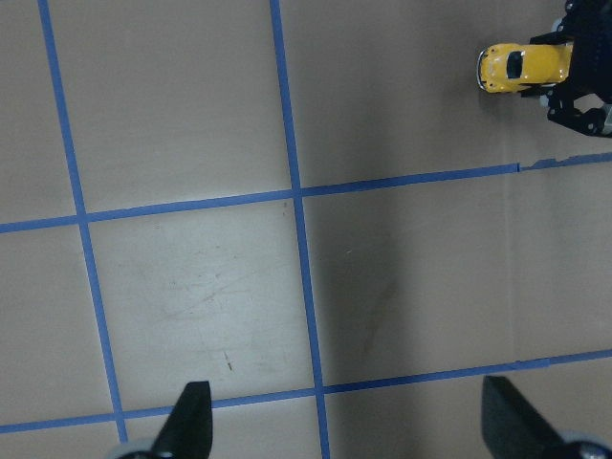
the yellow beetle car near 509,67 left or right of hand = right
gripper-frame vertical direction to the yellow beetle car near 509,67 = up
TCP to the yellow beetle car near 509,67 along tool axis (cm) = 29.7
